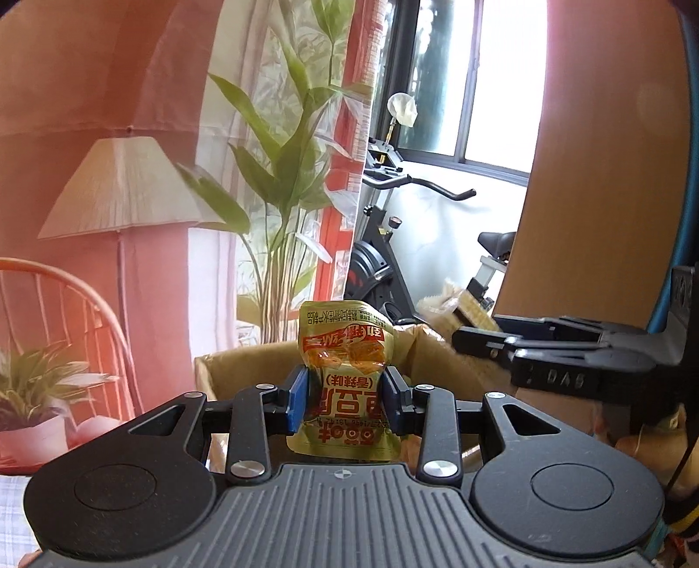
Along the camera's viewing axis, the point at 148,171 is 13.6 in out.
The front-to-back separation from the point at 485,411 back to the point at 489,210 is 44.2 in.
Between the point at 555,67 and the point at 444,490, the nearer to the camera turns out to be the point at 444,490.
